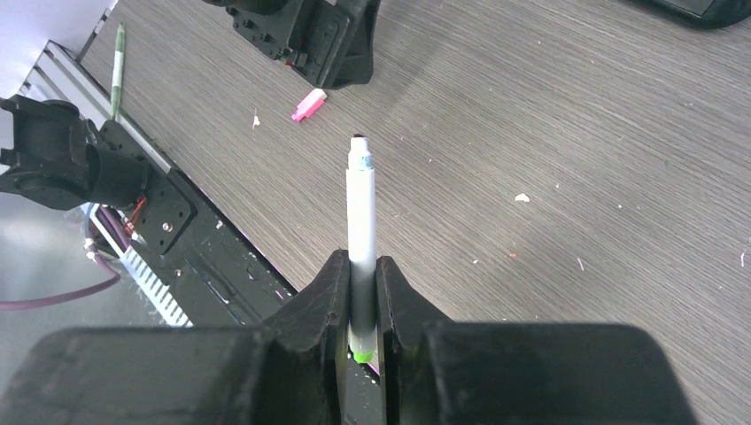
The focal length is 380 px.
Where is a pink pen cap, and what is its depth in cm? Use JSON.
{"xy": [313, 99], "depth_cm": 37.4}
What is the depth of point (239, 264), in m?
0.39
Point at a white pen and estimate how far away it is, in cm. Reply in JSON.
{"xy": [360, 173], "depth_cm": 11.9}
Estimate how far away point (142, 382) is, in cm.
3.1
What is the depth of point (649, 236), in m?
0.27
